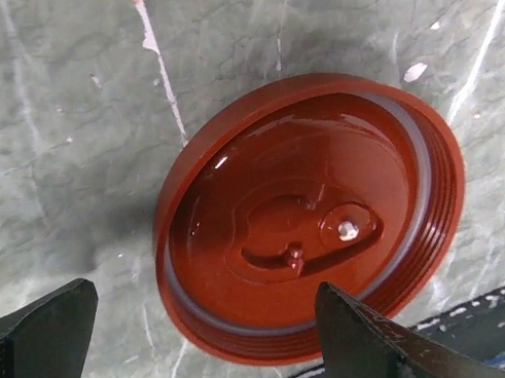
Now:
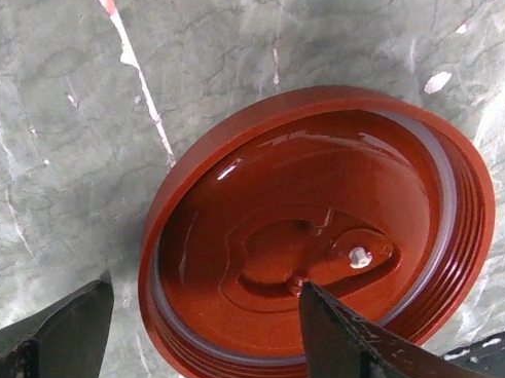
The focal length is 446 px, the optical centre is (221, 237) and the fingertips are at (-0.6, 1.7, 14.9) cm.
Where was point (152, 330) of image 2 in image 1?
[165, 300]
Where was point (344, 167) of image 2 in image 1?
[336, 146]
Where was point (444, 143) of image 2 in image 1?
[422, 124]
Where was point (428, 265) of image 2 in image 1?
[406, 237]
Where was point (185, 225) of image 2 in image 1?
[193, 201]
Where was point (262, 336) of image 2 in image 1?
[264, 306]
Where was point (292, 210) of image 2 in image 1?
[290, 186]
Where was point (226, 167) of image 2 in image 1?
[235, 145]
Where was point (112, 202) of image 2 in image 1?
[128, 179]
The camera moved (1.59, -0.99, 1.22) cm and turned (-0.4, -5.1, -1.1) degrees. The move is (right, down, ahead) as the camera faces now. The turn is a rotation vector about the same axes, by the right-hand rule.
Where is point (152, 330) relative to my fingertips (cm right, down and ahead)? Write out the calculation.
Same point in image 1: (165, 300)
Lens distortion: small
Corrected for the turn = (165, 300) rotated by (0.4, 5.1, 1.1) degrees = (204, 296)
Parallax in x = 204 - 152 = 52 px
Pixels from centre = 204 - 221 = -17 px
Depth = (focal length · move right - pixels from centre · move ahead) / parallax = (446 · 1.59 - (-17) · 1.22) / 52 = (709.14 - (-20.74)) / 52 = 729.88 / 52 = 14.0 cm
Right of the camera = (x - centre x) · depth / focal length = (152 - 221) · 14.0 / 446 = -2.2 cm
Down from the camera = (y - centre y) · depth / focal length = (330 - 237) · 14.0 / 446 = 2.9 cm
From the fingertips = (right, down, depth) - fingertips = (-2.2, 2.9, 14.0) - (-0.6, 1.7, 14.9) = (-1.6, 1.2, -0.9) cm
Is that point where the fingertips would close? yes
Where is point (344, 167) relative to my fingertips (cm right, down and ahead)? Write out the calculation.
Same point in image 1: (336, 146)
Lens distortion: small
Corrected for the turn = (336, 146) rotated by (0.4, 5.1, 1.1) degrees = (381, 143)
Parallax in x = 381 - 344 = 37 px
Pixels from centre = 381 - 221 = 160 px
Depth = (focal length · move right - pixels from centre · move ahead) / parallax = (446 · 1.59 - 160 · 1.22) / 37 = (709.14 - 195.2) / 37 = 513.94 / 37 = 13.9 cm
Right of the camera = (x - centre x) · depth / focal length = (344 - 221) · 13.9 / 446 = 3.8 cm
Down from the camera = (y - centre y) · depth / focal length = (167 - 237) · 13.9 / 446 = -2.2 cm
From the fingertips = (right, down, depth) - fingertips = (3.8, -2.2, 13.9) - (-0.6, 1.7, 14.9) = (4.4, -3.9, -1.0) cm
Is that point where the fingertips would close? no
